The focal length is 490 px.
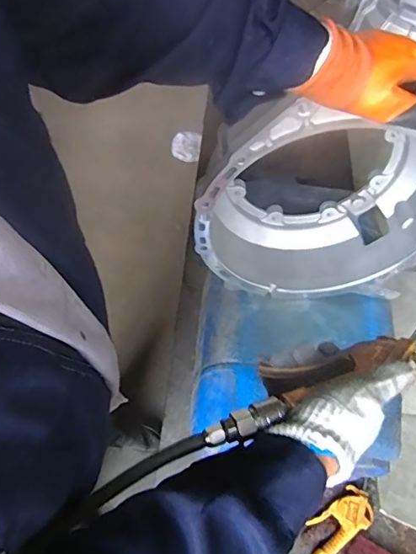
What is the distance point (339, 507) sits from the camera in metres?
0.800

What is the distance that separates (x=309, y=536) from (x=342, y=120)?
63.7 centimetres

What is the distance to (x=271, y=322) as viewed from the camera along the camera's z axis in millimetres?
716

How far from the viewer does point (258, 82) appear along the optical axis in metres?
0.421

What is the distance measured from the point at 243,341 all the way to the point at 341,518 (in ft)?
1.160

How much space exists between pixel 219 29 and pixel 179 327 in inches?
26.06

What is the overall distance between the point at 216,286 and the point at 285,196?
21.8 cm

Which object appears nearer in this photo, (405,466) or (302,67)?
(302,67)

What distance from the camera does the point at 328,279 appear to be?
2.407ft

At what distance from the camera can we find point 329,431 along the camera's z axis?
340mm

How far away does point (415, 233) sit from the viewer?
26.73 inches

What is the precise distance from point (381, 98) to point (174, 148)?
1413 millimetres

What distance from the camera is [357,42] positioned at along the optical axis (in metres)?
0.434

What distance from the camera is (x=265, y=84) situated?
1.395ft

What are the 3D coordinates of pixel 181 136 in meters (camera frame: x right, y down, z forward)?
(-0.100, -0.513, 1.815)

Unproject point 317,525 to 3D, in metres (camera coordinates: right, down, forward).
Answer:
(0.177, 0.402, 0.791)

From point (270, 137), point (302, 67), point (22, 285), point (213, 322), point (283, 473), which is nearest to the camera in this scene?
point (22, 285)

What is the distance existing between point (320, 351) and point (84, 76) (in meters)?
0.297

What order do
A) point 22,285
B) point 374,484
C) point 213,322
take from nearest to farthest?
point 22,285 → point 213,322 → point 374,484

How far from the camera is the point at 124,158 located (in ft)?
5.233

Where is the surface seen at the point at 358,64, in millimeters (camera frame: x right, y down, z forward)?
(127, -181, 436)

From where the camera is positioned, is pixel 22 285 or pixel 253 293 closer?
pixel 22 285

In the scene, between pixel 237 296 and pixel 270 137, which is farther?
pixel 237 296
